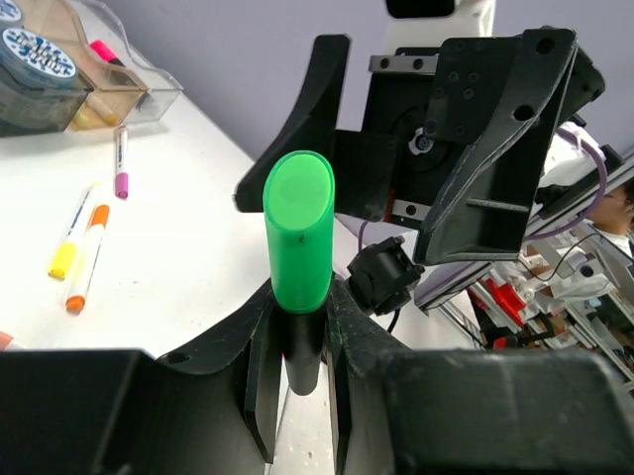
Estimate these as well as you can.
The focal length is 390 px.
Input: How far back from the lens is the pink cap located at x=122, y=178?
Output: Depth: 432mm.
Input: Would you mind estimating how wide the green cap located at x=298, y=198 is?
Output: Roughly 15mm.
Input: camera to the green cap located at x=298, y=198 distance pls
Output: Roughly 86mm from the viewpoint.
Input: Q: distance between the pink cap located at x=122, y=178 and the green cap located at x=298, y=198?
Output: ~413mm
